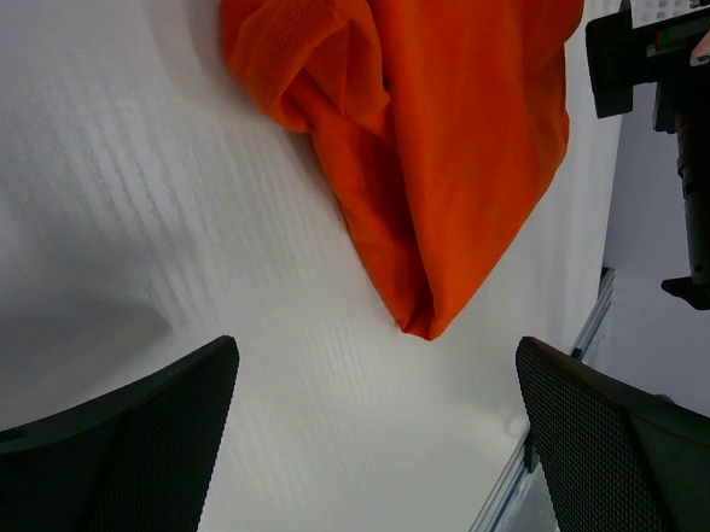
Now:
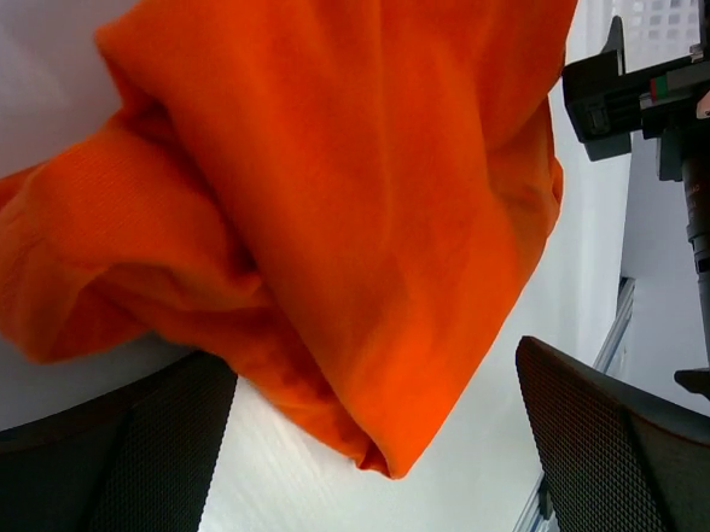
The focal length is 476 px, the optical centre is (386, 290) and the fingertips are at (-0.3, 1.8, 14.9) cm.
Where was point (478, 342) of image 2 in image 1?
[505, 230]
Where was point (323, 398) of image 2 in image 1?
[394, 241]
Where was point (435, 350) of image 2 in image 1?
[478, 217]
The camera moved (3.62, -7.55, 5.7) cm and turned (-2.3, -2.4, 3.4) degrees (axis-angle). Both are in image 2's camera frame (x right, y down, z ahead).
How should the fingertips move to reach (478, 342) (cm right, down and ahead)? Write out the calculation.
Match in image 1: (505, 230)
Lens distortion: small
With the camera's turn undone = (505, 230) rotated by (2.3, 2.4, -3.4) degrees = (523, 202)
Shift in y = 202 - 342 = -140 px
Pixels from centre = 202 - 290 = -88 px
Depth = (focal length × move down - pixels from centre × move ahead) / shift = (476 × (-7.55) - (-88) × 5.7) / (-140) = (-3593.8 - (-501.6)) / (-140) = -3092.2 / (-140) = 22.1 cm
Right of the camera = (x - centre x) × depth / focal length = (478 - 386) × 22.1 / 476 = 4.3 cm
Down from the camera = (y - centre y) × depth / focal length = (342 - 290) × 22.1 / 476 = 2.4 cm
Offset = (right, down, depth) - fingertips = (4.3, 2.4, 22.1) - (-0.3, 1.8, 14.9) = (4.6, 0.6, 7.2) cm
Would closing now pinch that exact spot? no
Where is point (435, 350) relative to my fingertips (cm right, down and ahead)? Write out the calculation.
Match in image 1: (478, 217)
Lens distortion: small
With the camera's turn undone = (478, 217) rotated by (2.3, 2.4, -3.4) degrees = (494, 191)
Shift in y = 191 - 350 = -159 px
Pixels from centre = 191 - 290 = -99 px
Depth = (focal length × move down - pixels from centre × move ahead) / shift = (476 × (-7.55) - (-99) × 5.7) / (-159) = (-3593.8 - (-564.3)) / (-159) = -3029.5 / (-159) = 19.1 cm
Right of the camera = (x - centre x) × depth / focal length = (435 - 386) × 19.1 / 476 = 2.0 cm
Down from the camera = (y - centre y) × depth / focal length = (350 - 290) × 19.1 / 476 = 2.4 cm
Offset = (right, down, depth) - fingertips = (2.0, 2.4, 19.1) - (-0.3, 1.8, 14.9) = (2.3, 0.6, 4.2) cm
Would closing now pinch that exact spot? no
